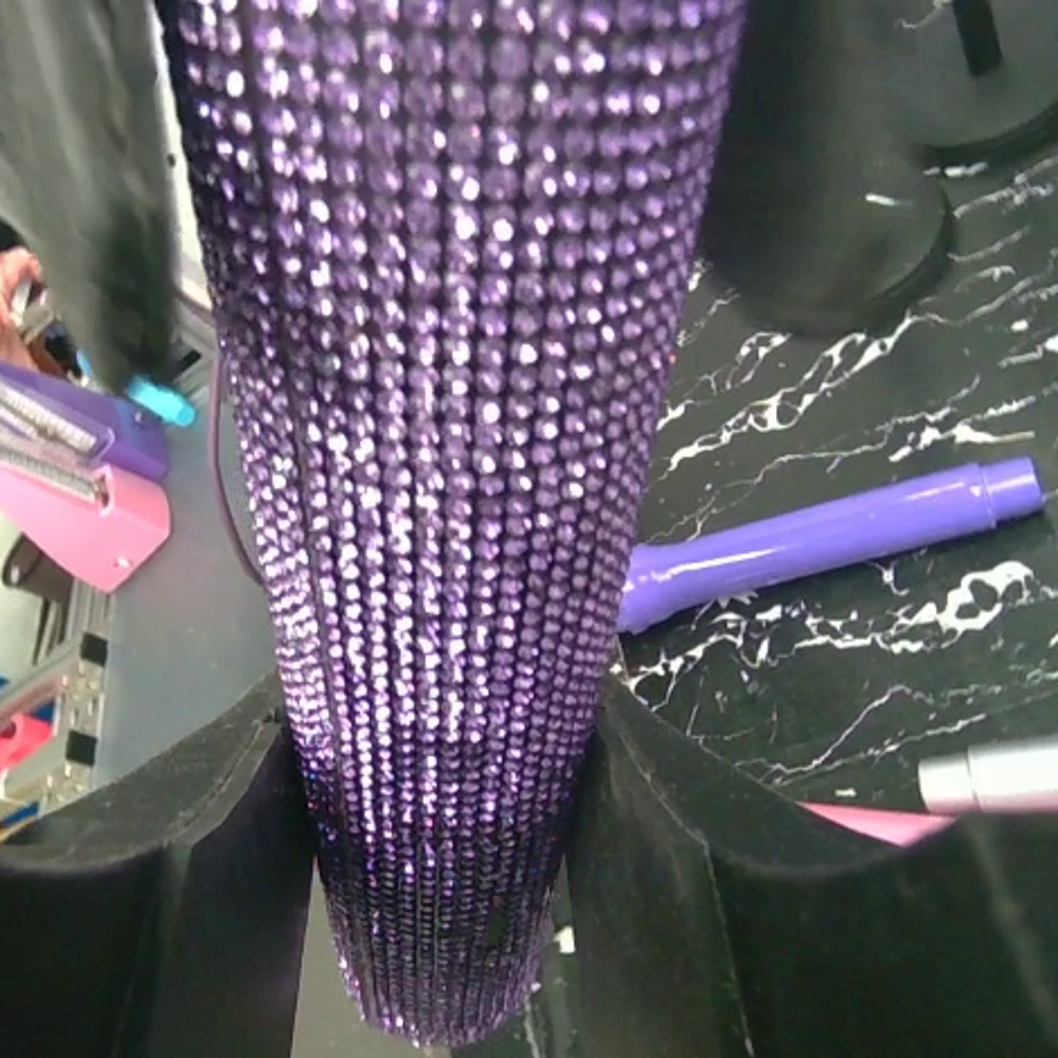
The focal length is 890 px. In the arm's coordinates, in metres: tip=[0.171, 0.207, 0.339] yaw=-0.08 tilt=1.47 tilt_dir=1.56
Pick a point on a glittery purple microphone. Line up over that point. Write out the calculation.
Glittery purple microphone: pixel (449, 190)
Spot straight below the gripper: (916, 940)
Offset right in the image ≈ 0.060 m (measured in the arm's xy plane; from this camera angle, the point appears left of the landing spot)
Offset up in the image ≈ -0.012 m (measured in the arm's xy plane; from this camera angle, the point appears above the landing spot)
Image right, in the arm's axes = (cos(yaw), sin(yaw)) = (cos(-0.08), sin(-0.08)) = (0.997, -0.080)
Image up, in the arm's axes = (-sin(yaw), cos(yaw)) = (0.080, 0.997)
Move = offset right × image right + offset up × image up = 0.060 × (0.997, -0.080) + (-0.012) × (0.080, 0.997) = (0.059, -0.017) m
New position = tip + move = (0.171, 0.207) + (0.059, -0.017) = (0.230, 0.190) m
Distance to move = √(0.059² + (-0.017)²) = 0.061 m
Lined up before moving (within 0.02 m)? 0.061 ≥ 0.02, so no
